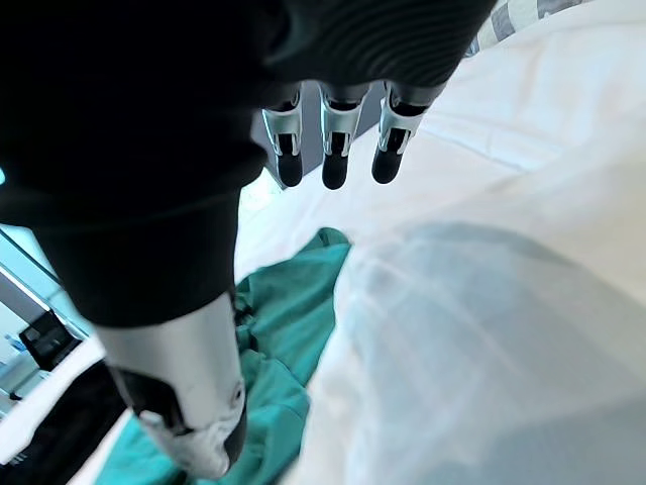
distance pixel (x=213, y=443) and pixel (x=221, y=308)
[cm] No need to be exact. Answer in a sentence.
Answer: Measured point to point, pixel (x=213, y=443) and pixel (x=221, y=308) are 3 cm apart.
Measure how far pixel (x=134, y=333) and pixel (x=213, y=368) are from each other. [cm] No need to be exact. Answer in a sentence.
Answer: The Euclidean distance from pixel (x=134, y=333) to pixel (x=213, y=368) measures 2 cm.
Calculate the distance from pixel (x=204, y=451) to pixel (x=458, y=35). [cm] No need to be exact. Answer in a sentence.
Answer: The distance separating pixel (x=204, y=451) and pixel (x=458, y=35) is roughly 11 cm.
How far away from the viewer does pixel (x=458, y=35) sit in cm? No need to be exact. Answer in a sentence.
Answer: The distance from the camera to pixel (x=458, y=35) comes out to 6 cm.
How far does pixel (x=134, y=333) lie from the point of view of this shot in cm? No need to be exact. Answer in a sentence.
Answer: In camera coordinates, pixel (x=134, y=333) has a depth of 6 cm.
